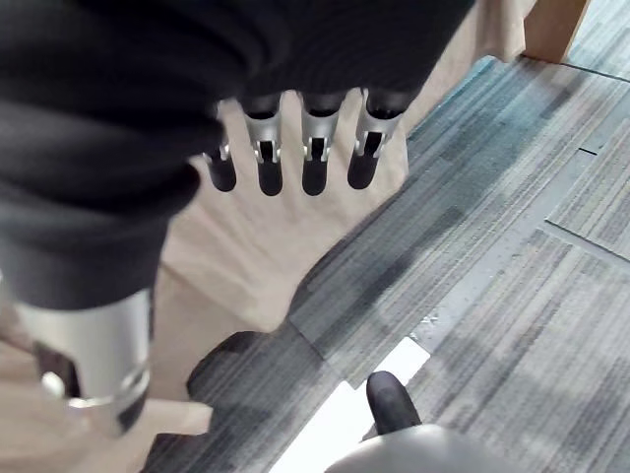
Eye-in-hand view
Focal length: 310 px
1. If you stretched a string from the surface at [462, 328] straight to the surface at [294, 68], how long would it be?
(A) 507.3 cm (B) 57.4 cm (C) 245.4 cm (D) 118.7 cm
(B) 57.4 cm
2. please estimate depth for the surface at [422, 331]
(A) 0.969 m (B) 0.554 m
(B) 0.554 m
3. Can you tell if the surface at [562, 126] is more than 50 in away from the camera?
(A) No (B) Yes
(A) No
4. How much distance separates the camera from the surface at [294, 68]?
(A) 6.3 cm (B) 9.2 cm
(A) 6.3 cm
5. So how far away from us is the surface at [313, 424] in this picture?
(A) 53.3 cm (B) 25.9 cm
(A) 53.3 cm
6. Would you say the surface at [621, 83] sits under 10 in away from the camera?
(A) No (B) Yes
(A) No
